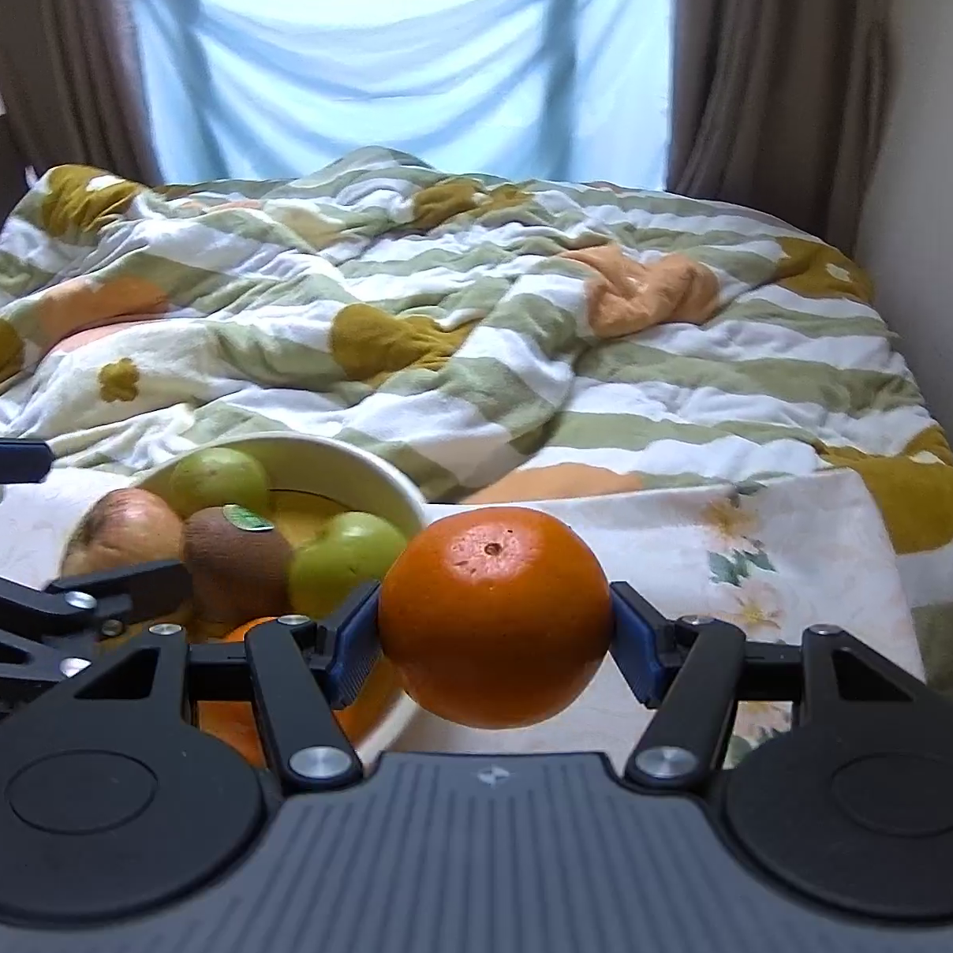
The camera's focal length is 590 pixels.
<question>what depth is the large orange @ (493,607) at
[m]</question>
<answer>0.110 meters.</answer>
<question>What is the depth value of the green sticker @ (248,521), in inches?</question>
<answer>About 8.7 inches from the camera.</answer>
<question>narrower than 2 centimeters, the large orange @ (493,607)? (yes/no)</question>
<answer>No</answer>
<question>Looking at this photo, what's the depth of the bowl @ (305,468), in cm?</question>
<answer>Somewhere near 28.6 centimeters.</answer>
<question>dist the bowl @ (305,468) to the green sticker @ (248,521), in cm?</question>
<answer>Just about 6.8 centimeters.</answer>
